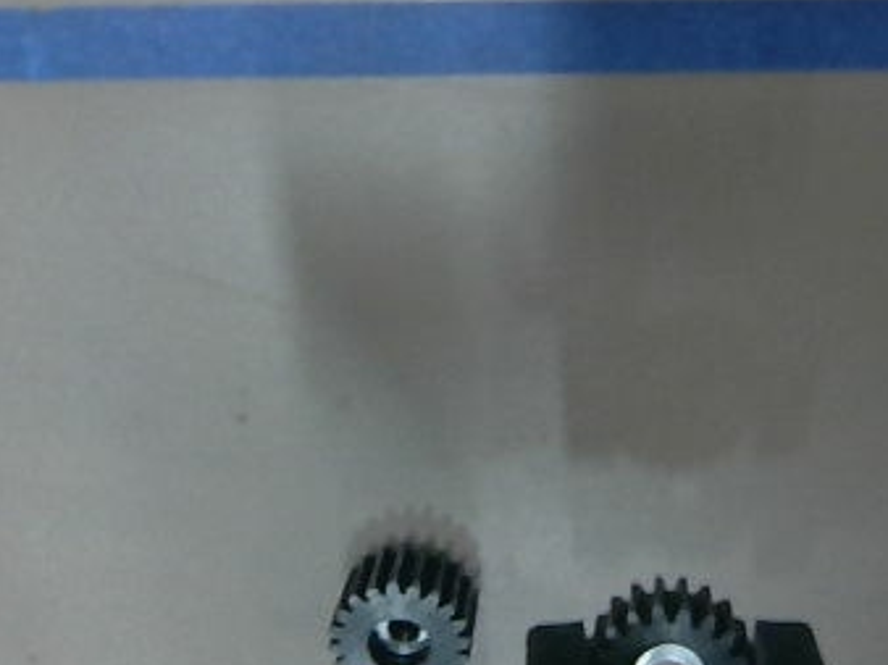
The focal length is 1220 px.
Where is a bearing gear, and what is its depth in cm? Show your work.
Position in the image: (400, 632)
Opposite edges: (341, 604), (471, 636)
Apparent span = sqrt((471 - 341)^2 + (636 - 604)^2) = 134 px
Actual span ≈ 2.0 cm
Depth = focal length * actual span / apparent span = 1220 * 2.0 / 134 = 18.2 cm
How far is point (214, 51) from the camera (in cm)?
16.6
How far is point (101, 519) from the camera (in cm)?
18.9
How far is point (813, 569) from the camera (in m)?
0.190
